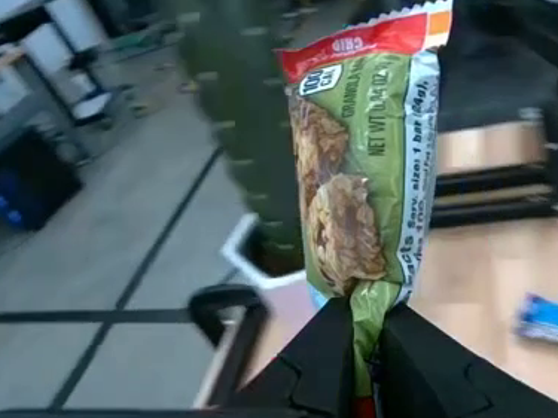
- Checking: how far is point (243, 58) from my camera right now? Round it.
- ~1 foot
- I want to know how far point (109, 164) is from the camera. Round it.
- ~13 feet
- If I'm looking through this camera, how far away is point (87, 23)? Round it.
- ~17 feet
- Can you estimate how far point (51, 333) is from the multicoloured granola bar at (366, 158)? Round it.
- ~8 feet
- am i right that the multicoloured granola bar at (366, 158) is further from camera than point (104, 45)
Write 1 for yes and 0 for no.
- 0
